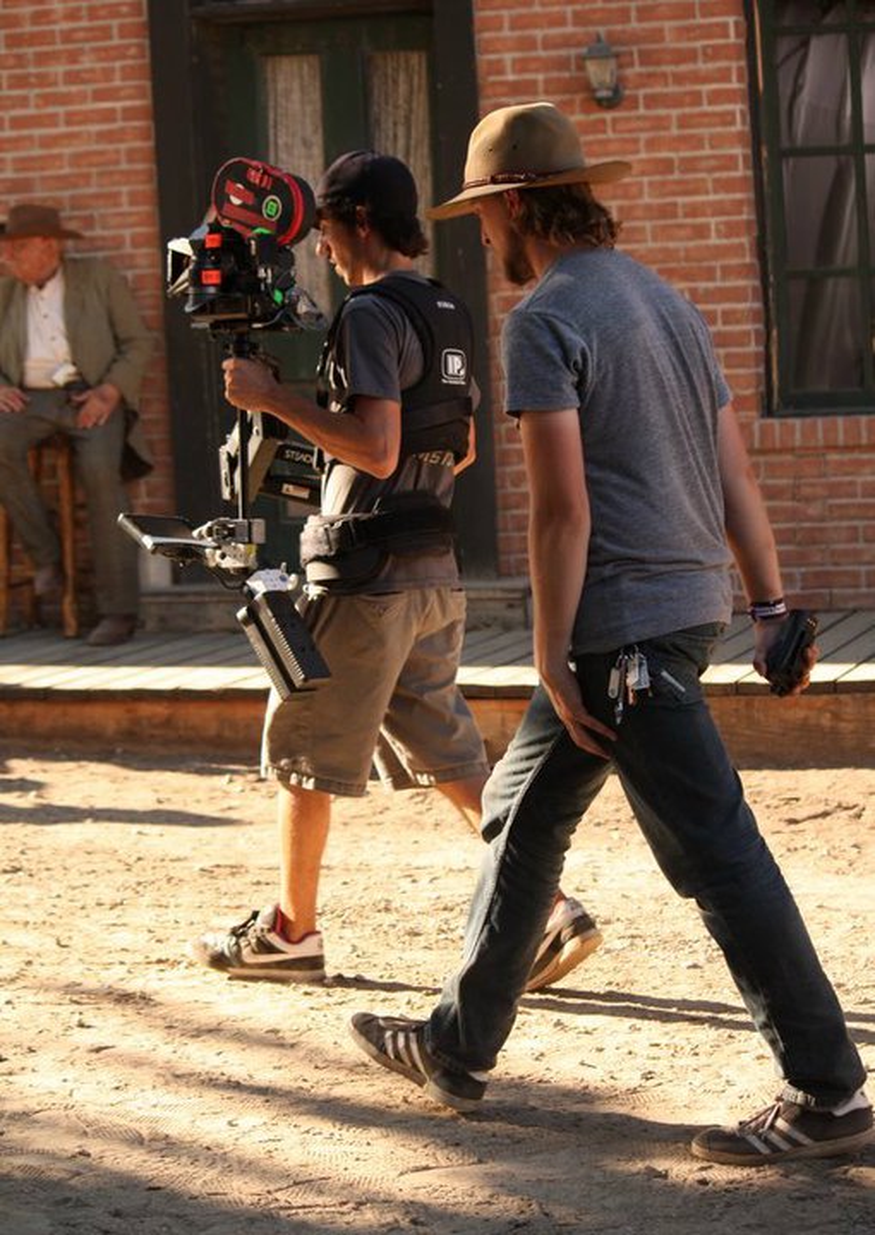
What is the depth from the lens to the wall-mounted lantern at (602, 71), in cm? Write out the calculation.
Opposite edges: (596, 34), (608, 109)
True size across the view ≈ 30.7 cm
Size in the image = √((608 − 596)² + (109 − 34)²) = 76 px
Focal length ≈ 3970 px
Distance from the camera = focal length × true size ÷ size in the image = 3970 × 30.7 ÷ 76 = 1603.7 cm
